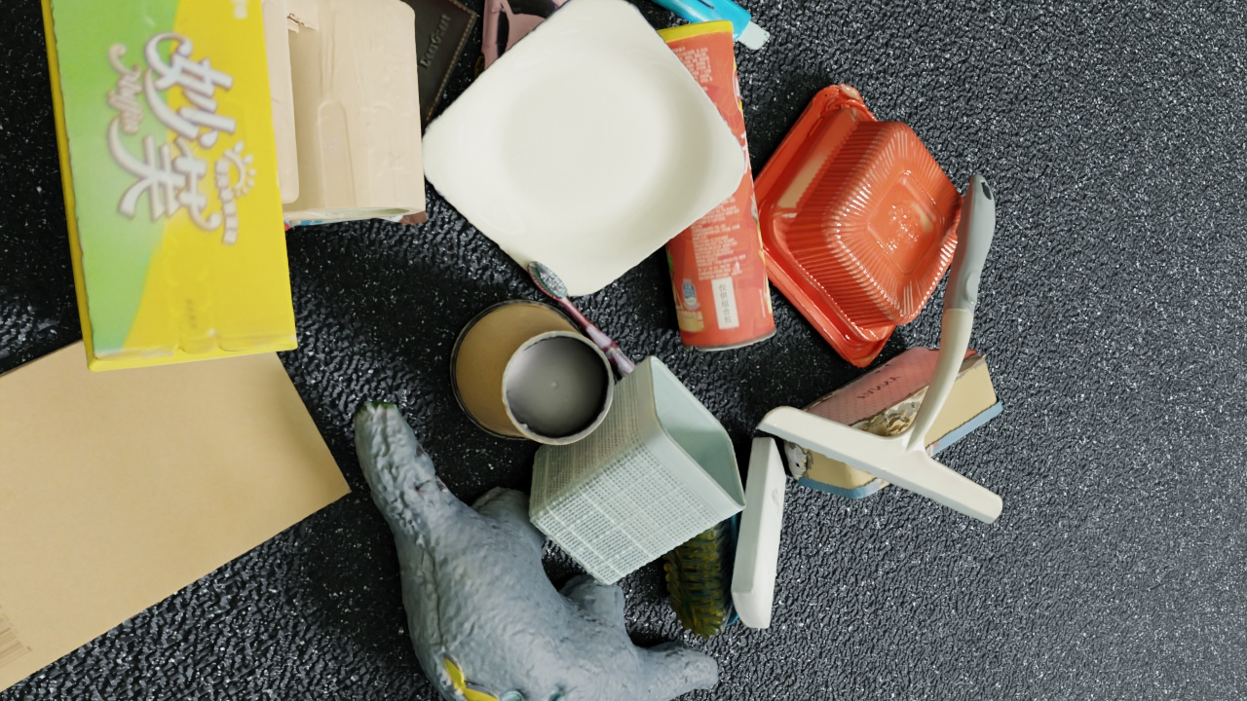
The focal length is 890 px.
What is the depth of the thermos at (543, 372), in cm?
53.7
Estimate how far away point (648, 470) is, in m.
0.532
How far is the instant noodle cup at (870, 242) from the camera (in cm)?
69.0
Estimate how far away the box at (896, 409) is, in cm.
71.9
